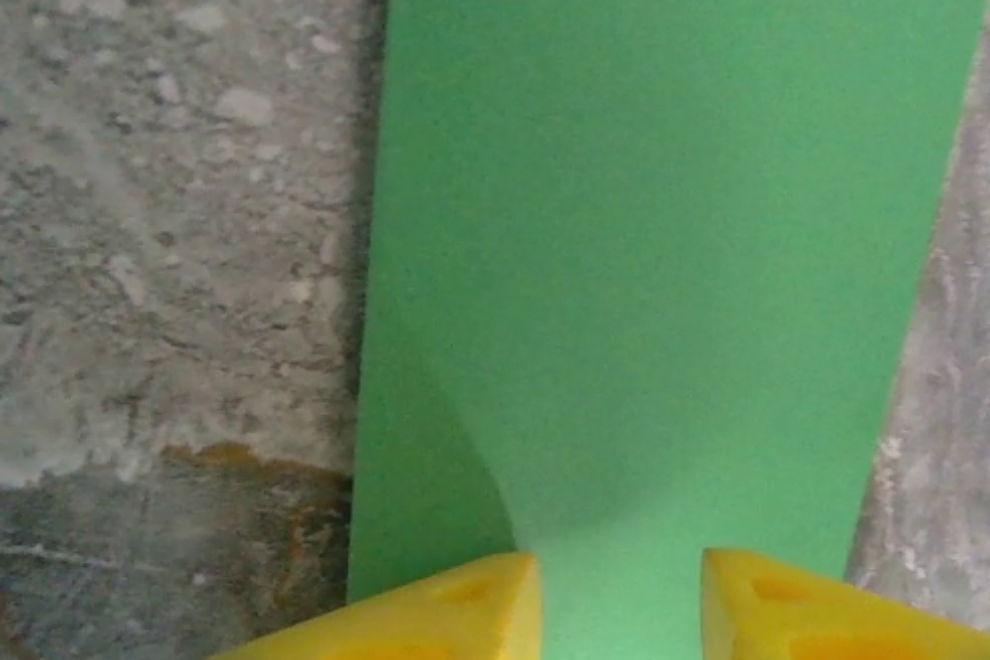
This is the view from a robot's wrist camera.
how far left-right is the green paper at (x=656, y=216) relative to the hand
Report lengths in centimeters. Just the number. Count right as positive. 0.5
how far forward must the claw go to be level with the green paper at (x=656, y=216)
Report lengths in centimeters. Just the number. 2.1
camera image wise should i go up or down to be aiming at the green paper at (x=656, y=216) up
